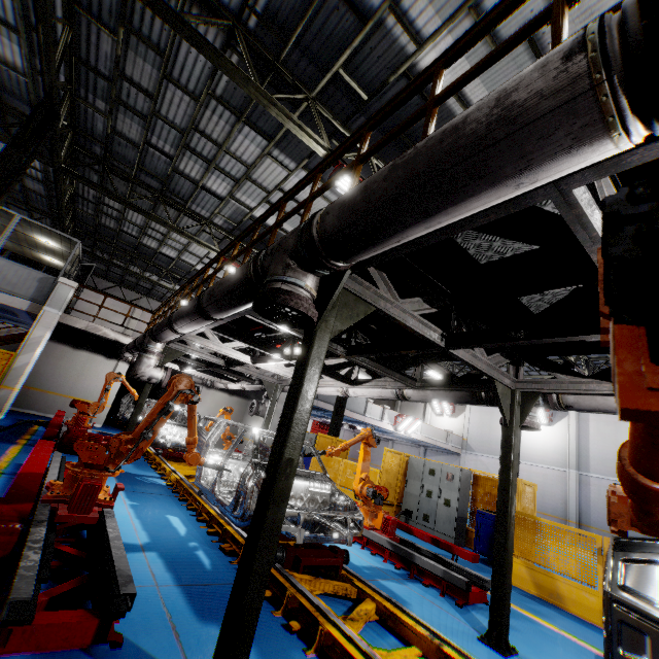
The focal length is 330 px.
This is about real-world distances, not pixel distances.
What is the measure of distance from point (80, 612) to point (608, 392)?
6124 mm

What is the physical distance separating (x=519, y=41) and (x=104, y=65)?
396 inches

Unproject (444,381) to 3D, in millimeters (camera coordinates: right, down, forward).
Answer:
(2254, 1021, 6469)

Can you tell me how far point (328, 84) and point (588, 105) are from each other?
25.1ft

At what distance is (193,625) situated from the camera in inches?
123

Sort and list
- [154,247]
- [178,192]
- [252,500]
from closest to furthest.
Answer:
[252,500]
[178,192]
[154,247]

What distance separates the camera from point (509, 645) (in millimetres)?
4195

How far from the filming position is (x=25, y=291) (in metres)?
12.5

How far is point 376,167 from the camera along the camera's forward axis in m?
8.57

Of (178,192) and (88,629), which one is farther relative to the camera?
(178,192)

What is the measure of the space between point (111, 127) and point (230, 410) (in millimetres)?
11168

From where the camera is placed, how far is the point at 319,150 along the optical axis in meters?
7.56

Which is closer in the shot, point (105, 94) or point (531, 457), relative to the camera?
point (105, 94)

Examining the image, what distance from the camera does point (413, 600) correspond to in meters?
5.03

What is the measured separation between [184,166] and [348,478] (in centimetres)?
1227

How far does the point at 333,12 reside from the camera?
239 inches

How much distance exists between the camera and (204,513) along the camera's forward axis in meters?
6.42

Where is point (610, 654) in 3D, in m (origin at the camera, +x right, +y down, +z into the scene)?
(1.44, 1.67, 1.70)

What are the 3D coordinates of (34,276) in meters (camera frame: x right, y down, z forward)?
(-11.35, -2.04, 12.68)

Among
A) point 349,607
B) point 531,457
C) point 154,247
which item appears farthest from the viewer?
point 531,457

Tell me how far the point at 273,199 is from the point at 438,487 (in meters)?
11.1

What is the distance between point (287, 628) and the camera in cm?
345

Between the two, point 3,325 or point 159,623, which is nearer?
point 159,623
